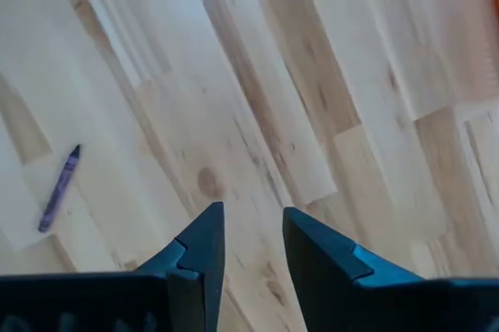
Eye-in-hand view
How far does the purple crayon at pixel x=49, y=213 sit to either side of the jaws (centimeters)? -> 18.4 centimeters to the left or so.
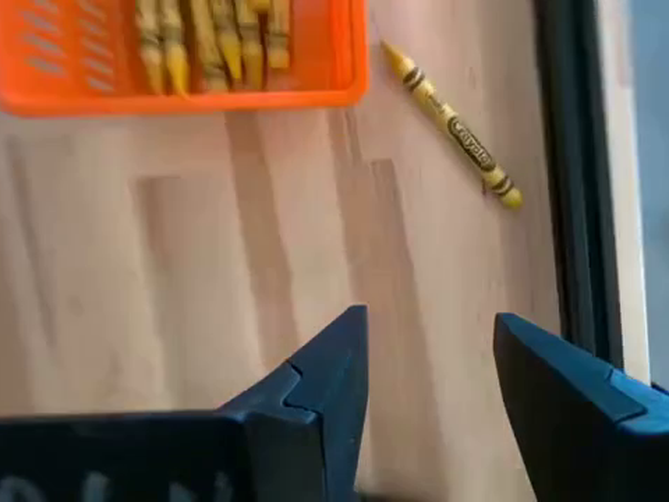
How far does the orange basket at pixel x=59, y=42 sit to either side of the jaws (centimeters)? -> 12.9 centimeters to the left or so.
